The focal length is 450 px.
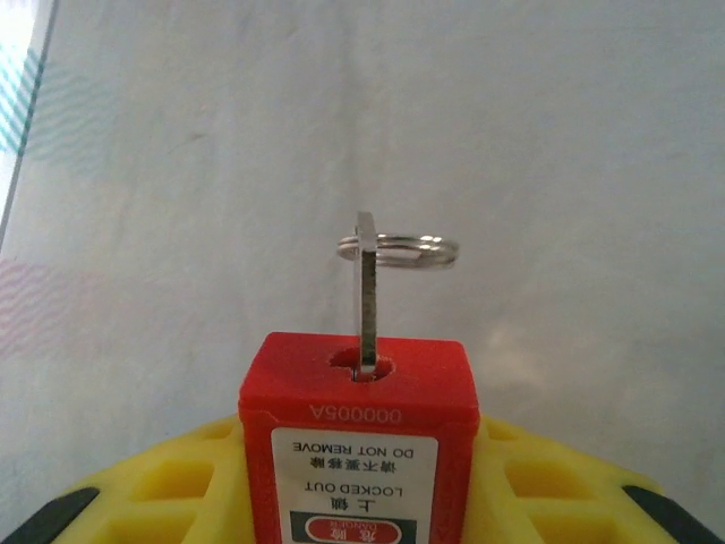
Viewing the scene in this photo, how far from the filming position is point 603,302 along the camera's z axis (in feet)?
0.321

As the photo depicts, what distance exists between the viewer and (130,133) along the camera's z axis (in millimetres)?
244

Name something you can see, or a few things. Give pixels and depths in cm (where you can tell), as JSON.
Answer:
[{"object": "ring", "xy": [399, 246]}, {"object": "red padlock", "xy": [355, 431], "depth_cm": 6.7}, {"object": "flat silver key", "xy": [366, 295], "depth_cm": 7.3}]

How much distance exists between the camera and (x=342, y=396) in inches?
2.67

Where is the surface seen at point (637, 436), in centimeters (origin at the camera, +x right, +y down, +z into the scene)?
(5.8, 3.4, 9.1)

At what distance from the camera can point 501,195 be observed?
0.378ft

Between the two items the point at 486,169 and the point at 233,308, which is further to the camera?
the point at 233,308

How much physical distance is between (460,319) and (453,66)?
74 mm

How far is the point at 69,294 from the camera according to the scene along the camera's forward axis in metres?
0.260

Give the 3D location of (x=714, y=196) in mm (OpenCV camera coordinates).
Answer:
(73, -16, 89)

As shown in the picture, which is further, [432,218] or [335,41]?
[335,41]

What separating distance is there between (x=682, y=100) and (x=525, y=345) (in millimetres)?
63

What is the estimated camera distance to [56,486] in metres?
0.234

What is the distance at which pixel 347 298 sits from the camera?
140mm

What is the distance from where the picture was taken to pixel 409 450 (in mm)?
68

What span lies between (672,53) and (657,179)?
0.029 meters

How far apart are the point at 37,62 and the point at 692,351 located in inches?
18.75

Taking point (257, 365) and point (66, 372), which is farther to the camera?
point (66, 372)
